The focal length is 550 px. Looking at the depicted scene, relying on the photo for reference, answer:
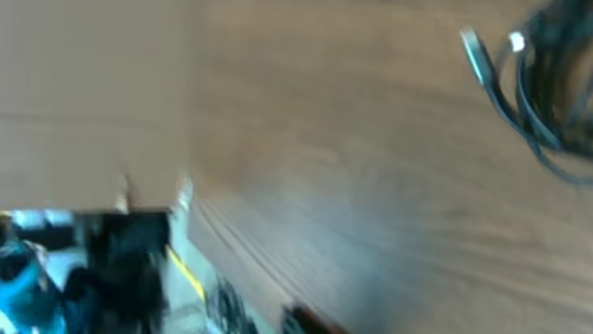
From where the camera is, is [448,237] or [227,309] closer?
[448,237]

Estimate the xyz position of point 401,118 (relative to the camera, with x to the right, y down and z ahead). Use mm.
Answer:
(100, -46, 513)

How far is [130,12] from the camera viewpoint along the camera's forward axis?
91.8 cm

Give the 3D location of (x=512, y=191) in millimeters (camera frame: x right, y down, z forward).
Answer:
(165, 19, 400)

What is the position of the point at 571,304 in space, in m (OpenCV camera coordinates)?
(0.191, 0.096, 0.356)

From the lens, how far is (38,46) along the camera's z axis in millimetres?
876

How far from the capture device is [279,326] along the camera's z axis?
721 millimetres

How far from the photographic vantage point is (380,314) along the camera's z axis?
1.775ft

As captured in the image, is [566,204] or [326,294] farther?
[326,294]

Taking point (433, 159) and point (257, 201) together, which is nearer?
point (433, 159)

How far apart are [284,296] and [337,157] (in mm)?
214

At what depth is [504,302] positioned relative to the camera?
0.407 metres

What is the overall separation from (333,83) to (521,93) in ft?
0.901

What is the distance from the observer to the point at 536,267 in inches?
15.00

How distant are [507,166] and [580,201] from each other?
67 mm

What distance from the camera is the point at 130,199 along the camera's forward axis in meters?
1.010

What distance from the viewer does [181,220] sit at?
1046mm

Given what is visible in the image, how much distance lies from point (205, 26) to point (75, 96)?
0.766 ft

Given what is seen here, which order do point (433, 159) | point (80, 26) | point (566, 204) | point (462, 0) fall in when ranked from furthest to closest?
1. point (80, 26)
2. point (433, 159)
3. point (462, 0)
4. point (566, 204)

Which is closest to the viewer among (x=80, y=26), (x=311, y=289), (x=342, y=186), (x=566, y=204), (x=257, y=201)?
(x=566, y=204)

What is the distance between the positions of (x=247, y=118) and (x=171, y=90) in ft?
0.768

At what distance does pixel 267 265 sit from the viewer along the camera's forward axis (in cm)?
75.0

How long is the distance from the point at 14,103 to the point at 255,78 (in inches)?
14.95
